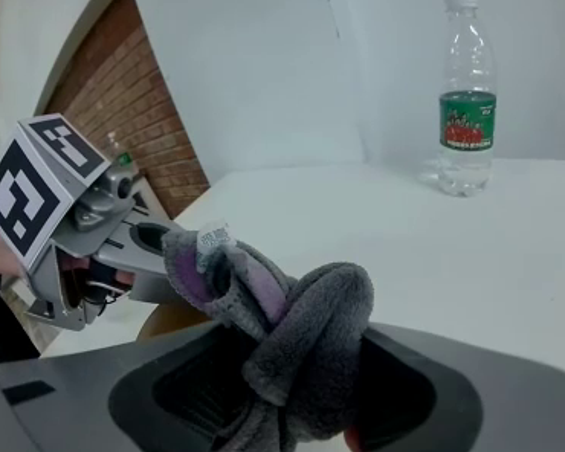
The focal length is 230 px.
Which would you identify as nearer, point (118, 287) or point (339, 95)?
point (118, 287)

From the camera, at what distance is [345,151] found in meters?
0.39

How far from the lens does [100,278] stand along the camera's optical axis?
14.0cm

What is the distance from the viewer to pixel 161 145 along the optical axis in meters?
0.90

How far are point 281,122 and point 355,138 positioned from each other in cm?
14.0

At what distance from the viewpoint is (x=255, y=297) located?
91 mm

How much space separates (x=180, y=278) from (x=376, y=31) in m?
0.55

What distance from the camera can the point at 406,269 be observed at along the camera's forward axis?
0.639 ft

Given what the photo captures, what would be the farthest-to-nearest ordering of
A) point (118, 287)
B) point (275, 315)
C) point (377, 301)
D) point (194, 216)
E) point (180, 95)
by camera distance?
point (180, 95)
point (194, 216)
point (377, 301)
point (118, 287)
point (275, 315)

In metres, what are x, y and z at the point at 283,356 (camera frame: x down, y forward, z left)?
(0.049, 0.081, 0.000)

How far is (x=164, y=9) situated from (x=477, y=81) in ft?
1.86

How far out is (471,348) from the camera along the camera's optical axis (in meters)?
0.06

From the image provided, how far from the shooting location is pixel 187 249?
0.10 m

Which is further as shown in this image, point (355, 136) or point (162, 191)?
point (162, 191)

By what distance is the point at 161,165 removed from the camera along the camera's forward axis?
0.98 m

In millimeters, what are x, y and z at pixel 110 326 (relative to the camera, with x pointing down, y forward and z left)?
(133, 251, 221)

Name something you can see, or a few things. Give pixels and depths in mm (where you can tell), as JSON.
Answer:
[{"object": "water bottle", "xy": [464, 96]}, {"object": "bunched grey cloth", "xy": [292, 350], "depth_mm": 82}]

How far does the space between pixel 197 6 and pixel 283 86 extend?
0.24m
